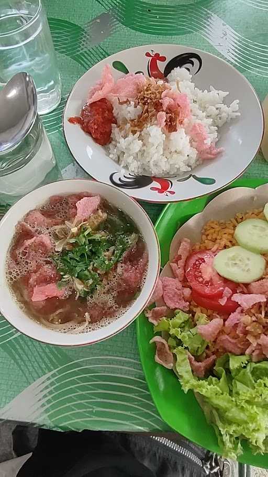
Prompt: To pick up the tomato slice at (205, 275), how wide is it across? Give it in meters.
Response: I'd put it at 0.047 m.

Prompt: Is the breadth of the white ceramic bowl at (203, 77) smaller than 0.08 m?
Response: nope

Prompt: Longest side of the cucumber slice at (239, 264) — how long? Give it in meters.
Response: around 0.047 m

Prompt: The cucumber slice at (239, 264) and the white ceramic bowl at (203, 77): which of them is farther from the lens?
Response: I'd go with the white ceramic bowl.

